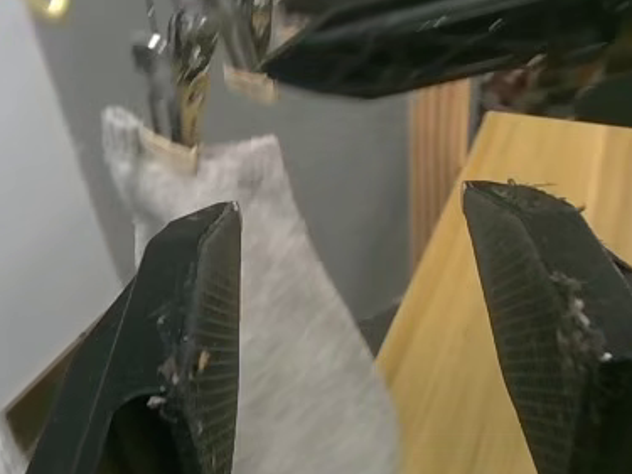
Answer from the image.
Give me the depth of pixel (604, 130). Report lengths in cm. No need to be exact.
52cm

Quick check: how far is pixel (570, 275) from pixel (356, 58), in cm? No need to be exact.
9cm

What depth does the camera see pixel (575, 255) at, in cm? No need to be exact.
8cm

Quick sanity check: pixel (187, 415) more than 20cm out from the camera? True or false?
False

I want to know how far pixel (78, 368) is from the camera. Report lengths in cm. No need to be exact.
7cm

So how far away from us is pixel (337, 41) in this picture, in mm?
153mm

